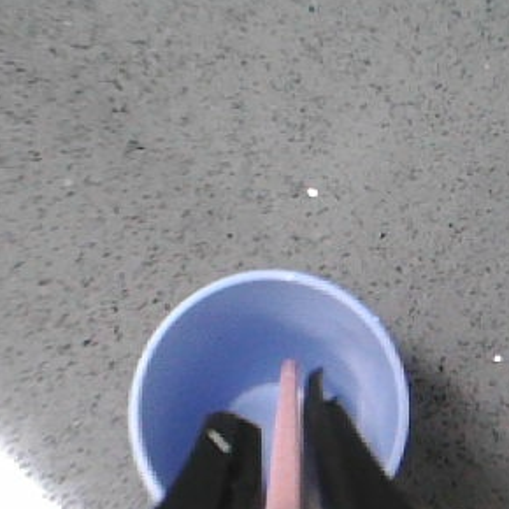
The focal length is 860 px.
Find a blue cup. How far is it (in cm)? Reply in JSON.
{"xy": [202, 360], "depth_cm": 28.3}
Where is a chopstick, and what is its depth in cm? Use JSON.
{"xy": [283, 504], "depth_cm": 9.7}
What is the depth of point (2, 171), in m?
0.39
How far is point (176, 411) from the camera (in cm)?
27.0
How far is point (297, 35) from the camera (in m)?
0.41
